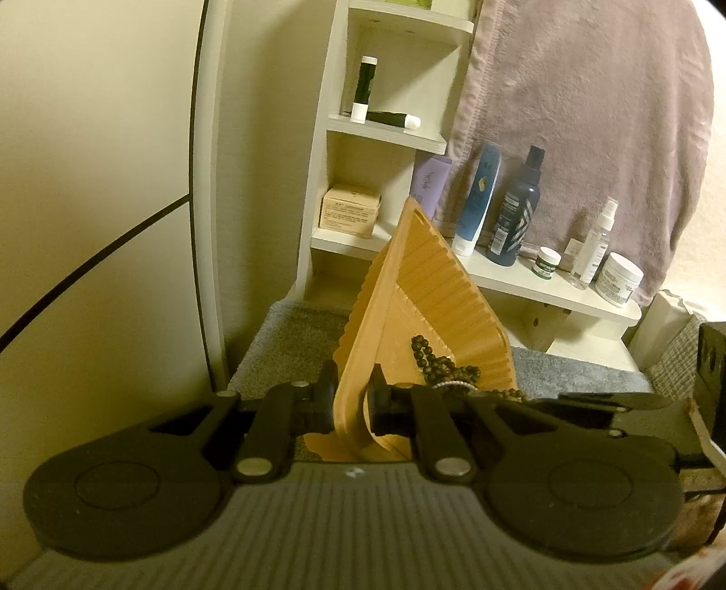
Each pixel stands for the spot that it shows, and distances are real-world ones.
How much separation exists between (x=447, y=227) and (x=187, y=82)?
371 mm

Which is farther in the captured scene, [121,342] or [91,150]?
[121,342]

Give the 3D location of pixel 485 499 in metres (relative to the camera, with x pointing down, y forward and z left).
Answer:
(0.037, 0.047, -0.023)

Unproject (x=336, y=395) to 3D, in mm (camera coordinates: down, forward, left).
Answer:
(36, 108, 6)

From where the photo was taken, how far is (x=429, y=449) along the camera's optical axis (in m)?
0.064

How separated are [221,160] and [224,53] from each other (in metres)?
0.155

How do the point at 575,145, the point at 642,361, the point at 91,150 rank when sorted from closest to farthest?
the point at 91,150 → the point at 575,145 → the point at 642,361

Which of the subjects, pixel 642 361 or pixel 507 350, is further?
pixel 642 361

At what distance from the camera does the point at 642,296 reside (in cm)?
41.8

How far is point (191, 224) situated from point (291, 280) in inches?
7.10

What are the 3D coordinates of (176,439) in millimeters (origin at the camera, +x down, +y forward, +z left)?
(34, 63, 41)

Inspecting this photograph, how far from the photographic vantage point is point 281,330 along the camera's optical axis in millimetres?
369

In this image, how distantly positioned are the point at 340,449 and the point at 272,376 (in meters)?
0.230

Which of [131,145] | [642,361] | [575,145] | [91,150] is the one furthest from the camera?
[642,361]

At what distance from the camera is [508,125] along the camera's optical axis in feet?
1.122

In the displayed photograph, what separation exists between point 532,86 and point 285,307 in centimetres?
40.5

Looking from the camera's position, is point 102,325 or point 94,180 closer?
point 94,180

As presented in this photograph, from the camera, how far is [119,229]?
0.915 ft

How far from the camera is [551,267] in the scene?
0.386 m

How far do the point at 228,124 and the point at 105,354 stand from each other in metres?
0.329

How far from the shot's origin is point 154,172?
312 mm

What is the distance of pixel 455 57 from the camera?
0.322 m

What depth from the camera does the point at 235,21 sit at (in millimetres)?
317
